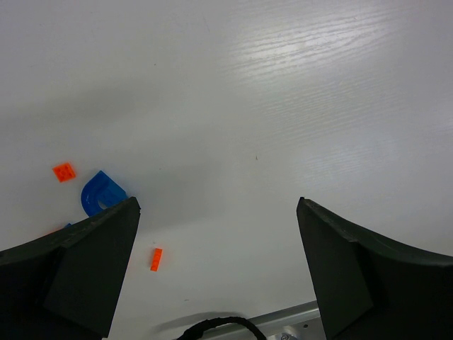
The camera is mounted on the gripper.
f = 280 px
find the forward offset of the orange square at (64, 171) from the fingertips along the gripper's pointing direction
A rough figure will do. Approximately 9 centimetres.
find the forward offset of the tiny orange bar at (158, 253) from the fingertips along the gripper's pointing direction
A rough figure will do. Approximately 5 centimetres.
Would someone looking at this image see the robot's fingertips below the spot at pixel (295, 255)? No.
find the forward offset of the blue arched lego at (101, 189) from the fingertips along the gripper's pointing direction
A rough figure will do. Approximately 8 centimetres.
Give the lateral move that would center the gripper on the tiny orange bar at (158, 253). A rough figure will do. Close to 7 centimetres to the left.
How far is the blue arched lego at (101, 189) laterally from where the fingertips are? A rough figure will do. Something like 12 centimetres to the left.
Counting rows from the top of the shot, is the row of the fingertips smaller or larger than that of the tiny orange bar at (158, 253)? The row number is smaller for the fingertips.
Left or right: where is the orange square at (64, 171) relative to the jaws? Left.
